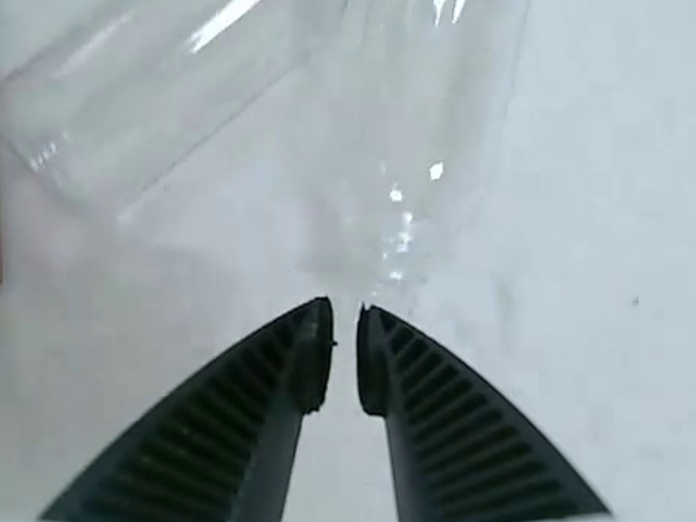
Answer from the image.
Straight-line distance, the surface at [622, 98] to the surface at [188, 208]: 13cm.
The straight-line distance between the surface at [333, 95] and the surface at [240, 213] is 5cm.
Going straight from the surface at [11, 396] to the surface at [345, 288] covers 10cm.
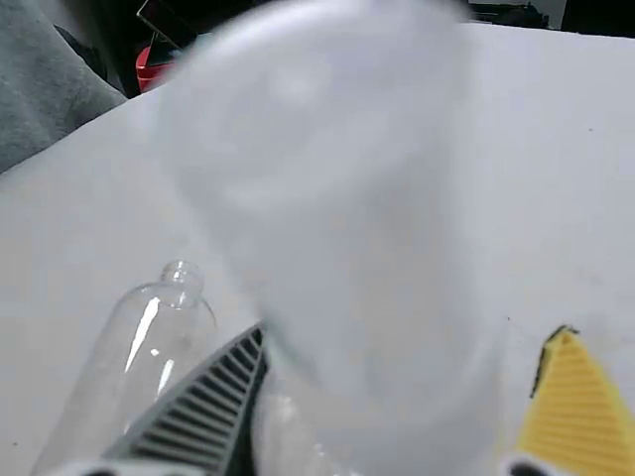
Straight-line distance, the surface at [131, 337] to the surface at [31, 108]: 25cm.
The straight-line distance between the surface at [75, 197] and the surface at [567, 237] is 29cm.
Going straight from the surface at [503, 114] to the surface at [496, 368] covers 20cm.
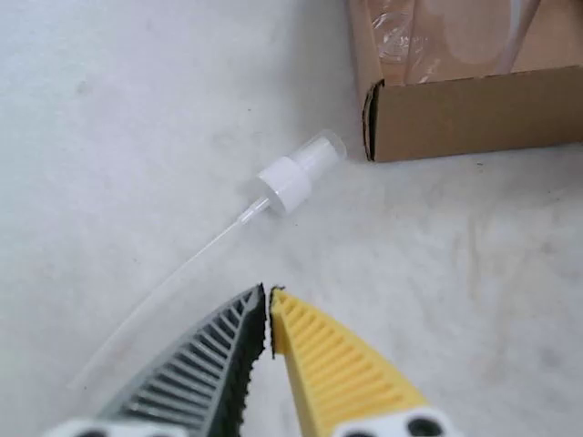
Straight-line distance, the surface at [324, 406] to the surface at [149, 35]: 26cm.
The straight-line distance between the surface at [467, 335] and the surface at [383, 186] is 7cm.
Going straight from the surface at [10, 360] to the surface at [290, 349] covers 14cm.
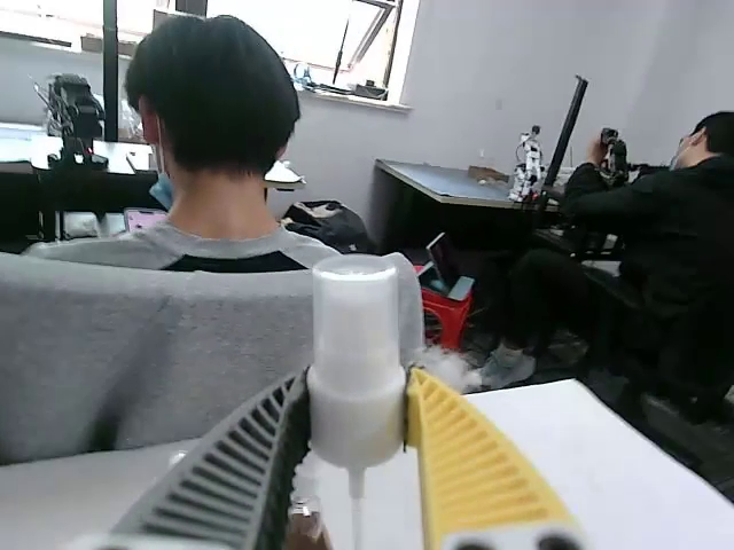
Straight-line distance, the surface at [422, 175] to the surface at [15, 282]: 220cm.
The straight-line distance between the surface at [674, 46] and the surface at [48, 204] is 296cm.
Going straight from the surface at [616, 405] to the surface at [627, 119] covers 191cm.
